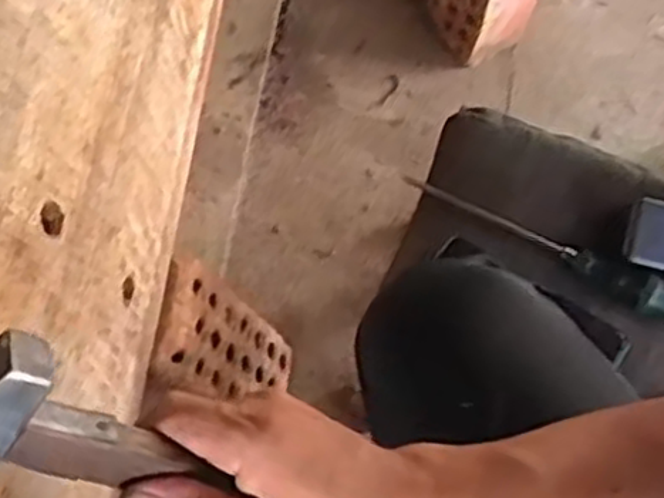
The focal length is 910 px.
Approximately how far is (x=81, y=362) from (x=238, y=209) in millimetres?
594

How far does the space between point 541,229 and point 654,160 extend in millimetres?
427

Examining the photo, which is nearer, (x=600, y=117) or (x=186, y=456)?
(x=186, y=456)

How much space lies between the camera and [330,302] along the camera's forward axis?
101.6cm

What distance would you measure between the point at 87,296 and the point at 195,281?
1.019ft

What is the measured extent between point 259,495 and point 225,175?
2.331 feet

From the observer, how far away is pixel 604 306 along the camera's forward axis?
734 millimetres

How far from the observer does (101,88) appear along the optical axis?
1.594ft

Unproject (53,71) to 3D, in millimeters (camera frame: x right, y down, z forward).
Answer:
(-139, -89, 451)

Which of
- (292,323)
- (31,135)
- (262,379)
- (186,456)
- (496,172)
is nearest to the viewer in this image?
(186,456)

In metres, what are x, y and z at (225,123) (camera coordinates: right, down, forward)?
(-0.128, -0.151, 1.096)

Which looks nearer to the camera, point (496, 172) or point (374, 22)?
point (496, 172)

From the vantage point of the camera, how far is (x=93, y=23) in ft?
1.576

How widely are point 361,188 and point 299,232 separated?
0.094 m

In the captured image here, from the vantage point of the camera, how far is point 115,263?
496 millimetres

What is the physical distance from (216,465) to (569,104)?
0.875 meters

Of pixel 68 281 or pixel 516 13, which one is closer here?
pixel 68 281

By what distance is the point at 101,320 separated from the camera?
1.556 feet

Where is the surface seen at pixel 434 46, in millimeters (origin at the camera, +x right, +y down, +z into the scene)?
(128, -255, 1157)

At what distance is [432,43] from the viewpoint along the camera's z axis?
115.8cm

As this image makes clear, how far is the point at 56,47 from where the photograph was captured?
1.488ft

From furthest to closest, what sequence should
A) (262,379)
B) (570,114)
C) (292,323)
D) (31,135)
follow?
(570,114) > (292,323) > (262,379) > (31,135)

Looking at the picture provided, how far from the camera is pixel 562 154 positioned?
30.84 inches
